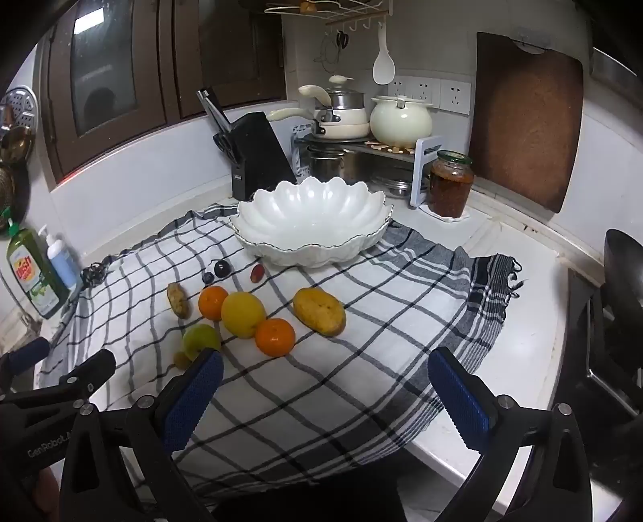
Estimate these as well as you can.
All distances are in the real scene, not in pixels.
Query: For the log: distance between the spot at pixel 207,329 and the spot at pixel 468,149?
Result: I'd say 66.6 centimetres.
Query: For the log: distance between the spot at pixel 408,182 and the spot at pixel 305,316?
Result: I'd say 44.0 centimetres.
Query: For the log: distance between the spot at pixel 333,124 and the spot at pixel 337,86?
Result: I'd say 12.9 centimetres.
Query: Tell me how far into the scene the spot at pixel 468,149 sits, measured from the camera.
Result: I'd estimate 48.9 centimetres.
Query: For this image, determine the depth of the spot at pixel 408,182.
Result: It's roughly 55.2 centimetres from the lens.
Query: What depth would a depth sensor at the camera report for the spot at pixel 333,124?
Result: Approximately 57.1 centimetres.
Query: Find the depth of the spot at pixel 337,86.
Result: The spot at pixel 337,86 sits about 54.6 centimetres away.
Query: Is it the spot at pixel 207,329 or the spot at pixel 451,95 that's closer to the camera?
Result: The nearer one is the spot at pixel 207,329.
